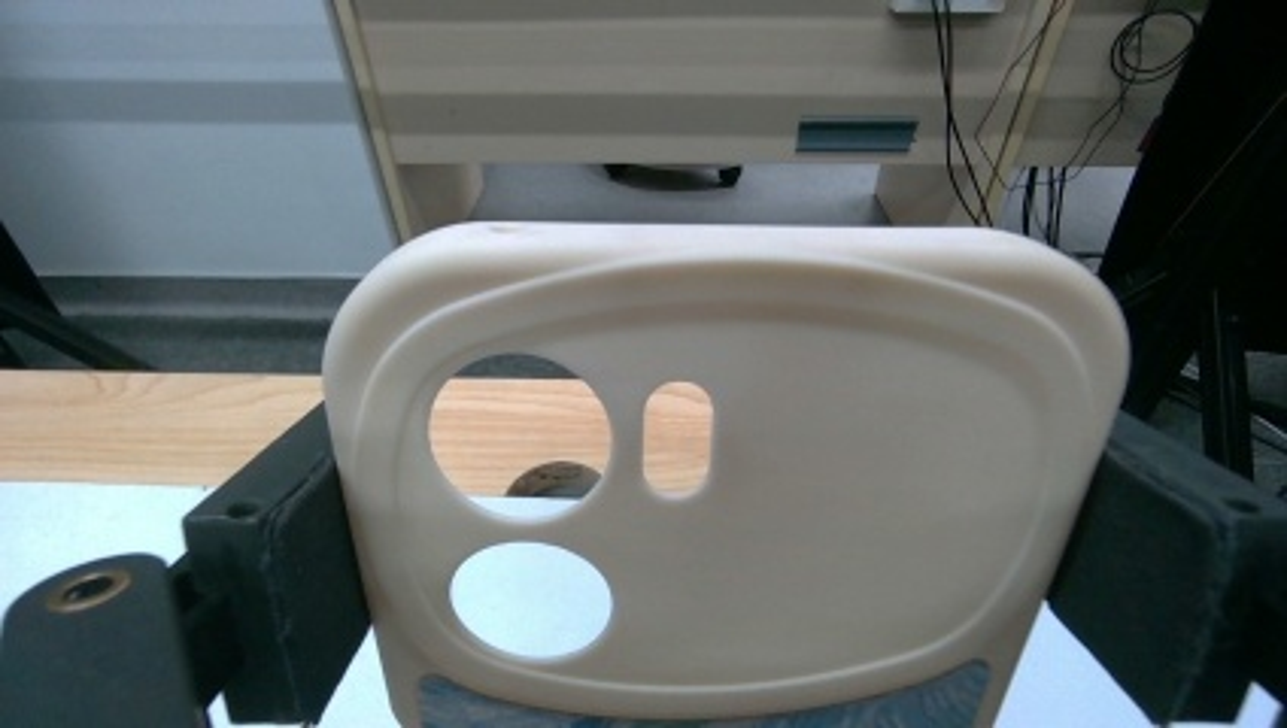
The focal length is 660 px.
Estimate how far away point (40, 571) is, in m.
0.25
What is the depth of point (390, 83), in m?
1.20
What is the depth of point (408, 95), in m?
1.21
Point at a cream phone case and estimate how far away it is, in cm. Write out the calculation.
Pixel: (848, 456)
Endpoints: (341, 474), (1091, 474)
Size in the image = 1091 − 341 = 750 px
True size ≈ 8.0 cm
Depth = focal length × true size ÷ size in the image = 660 × 8.0 ÷ 750 = 7.0 cm
